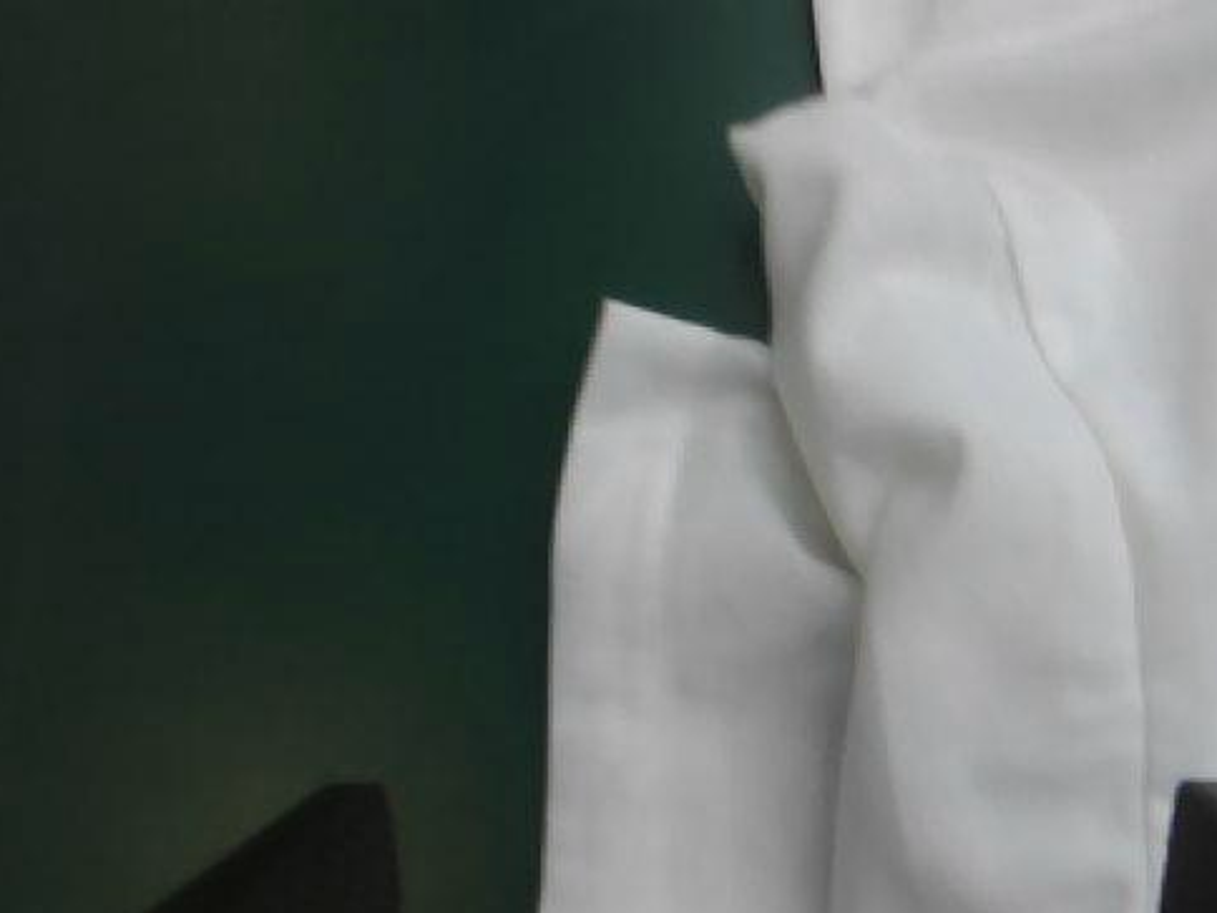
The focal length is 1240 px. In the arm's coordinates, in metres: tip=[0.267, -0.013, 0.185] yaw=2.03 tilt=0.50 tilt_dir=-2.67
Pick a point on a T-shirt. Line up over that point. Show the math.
T-shirt: at (966, 655)
Spot straight below the gripper: (794, 797)
Gap right in the picture ~ 0.028 m
Gap up in the picture ~ 0.023 m
Picture right, in the arm's axes = (cos(yaw), sin(yaw)) = (cos(2.03), sin(2.03)) = (-0.443, 0.896)
Picture up, in the arm's axes = (-sin(yaw), cos(yaw)) = (-0.896, -0.443)
Move = gap right * picture right + gap up * picture up = 0.028 * (-0.443, 0.896) + 0.023 * (-0.896, -0.443) = (-0.033, 0.015) m
Target = tip + move = (0.267, -0.013) + (-0.033, 0.015) = (0.234, 0.002) m
Distance to move = sqrt((-0.033)**2 + 0.015**2) = 0.036 m
Lined up before moving (within 0.02 m)? 0.036 >= 0.02, so no
